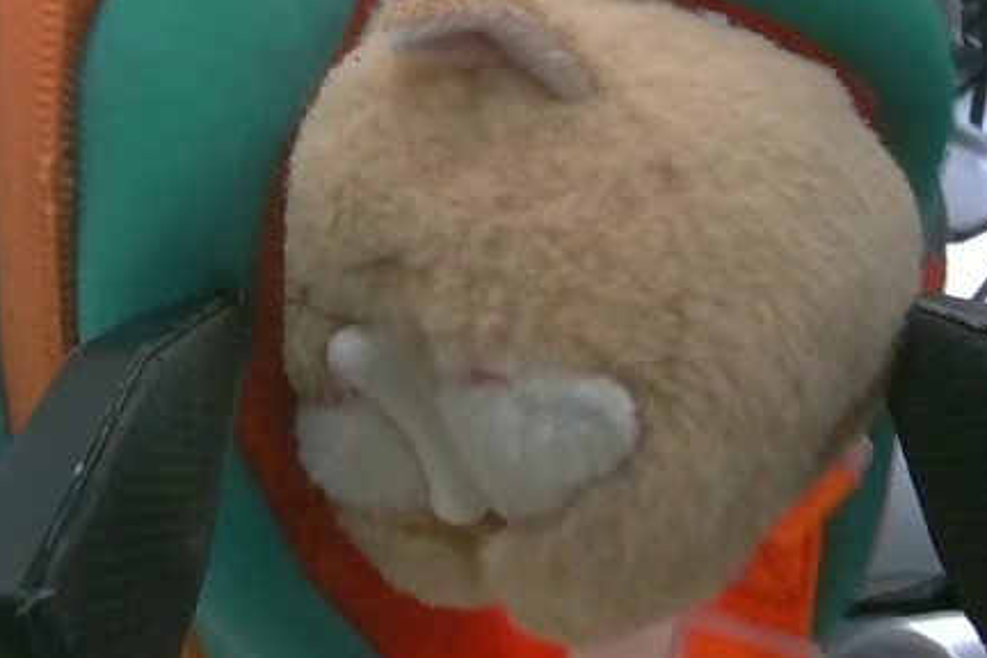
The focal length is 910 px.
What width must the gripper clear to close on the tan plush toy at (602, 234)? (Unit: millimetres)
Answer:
62 mm
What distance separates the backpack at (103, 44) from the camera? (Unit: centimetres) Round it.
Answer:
9 cm
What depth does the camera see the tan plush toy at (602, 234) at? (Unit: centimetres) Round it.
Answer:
8 cm
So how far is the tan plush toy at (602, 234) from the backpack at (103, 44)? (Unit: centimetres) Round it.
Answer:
6 cm
